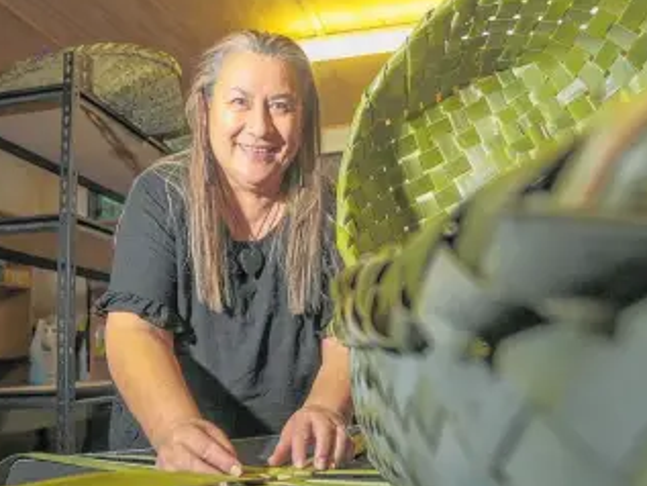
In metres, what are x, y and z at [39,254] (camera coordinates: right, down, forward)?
(-0.83, 0.03, 2.36)

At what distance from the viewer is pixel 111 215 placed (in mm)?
2488

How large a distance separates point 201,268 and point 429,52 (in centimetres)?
49

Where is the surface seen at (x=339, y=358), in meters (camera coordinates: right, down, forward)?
(0.01, 0.10, 0.74)

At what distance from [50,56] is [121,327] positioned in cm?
111

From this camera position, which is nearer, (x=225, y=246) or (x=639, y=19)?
(x=639, y=19)

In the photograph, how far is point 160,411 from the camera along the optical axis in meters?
0.64

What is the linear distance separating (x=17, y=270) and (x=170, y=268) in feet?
8.00

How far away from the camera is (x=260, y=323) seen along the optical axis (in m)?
0.89

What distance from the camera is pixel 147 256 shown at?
82cm

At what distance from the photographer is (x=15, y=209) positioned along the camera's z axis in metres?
3.21

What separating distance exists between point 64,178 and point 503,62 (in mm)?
1431

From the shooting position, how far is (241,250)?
0.88 meters

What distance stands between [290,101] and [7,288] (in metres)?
2.38

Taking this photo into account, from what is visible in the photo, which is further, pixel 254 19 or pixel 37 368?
pixel 37 368

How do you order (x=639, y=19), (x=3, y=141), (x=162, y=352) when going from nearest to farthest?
(x=639, y=19), (x=162, y=352), (x=3, y=141)

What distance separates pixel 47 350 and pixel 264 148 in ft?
7.22

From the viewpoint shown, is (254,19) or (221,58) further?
(254,19)

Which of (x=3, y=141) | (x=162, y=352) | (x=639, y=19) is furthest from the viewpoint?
(x=3, y=141)

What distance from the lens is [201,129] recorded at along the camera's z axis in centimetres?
92

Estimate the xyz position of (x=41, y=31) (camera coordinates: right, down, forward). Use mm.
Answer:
(-808, -606, 2316)

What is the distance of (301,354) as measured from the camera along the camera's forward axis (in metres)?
0.92

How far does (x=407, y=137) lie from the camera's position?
0.44 meters
